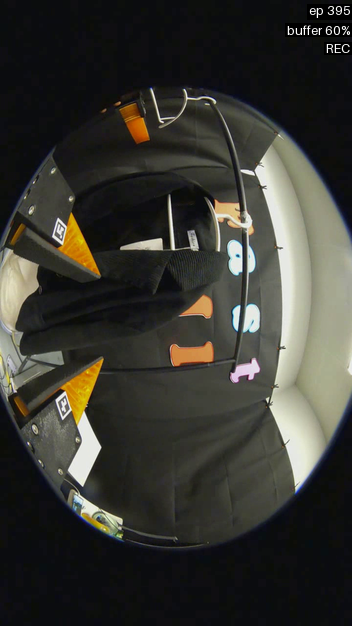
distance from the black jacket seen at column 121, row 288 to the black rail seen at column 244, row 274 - 11.7 inches
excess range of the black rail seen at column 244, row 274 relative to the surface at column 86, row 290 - 4.4 inches
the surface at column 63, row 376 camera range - 2.7 inches
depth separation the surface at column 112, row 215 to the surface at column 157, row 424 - 32.1 inches
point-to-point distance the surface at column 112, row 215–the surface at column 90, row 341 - 10.3 inches
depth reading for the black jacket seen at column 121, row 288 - 8.3 inches
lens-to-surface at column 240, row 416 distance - 41.9 inches
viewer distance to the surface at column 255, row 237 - 35.1 inches
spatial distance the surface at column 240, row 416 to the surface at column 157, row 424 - 33.9 inches
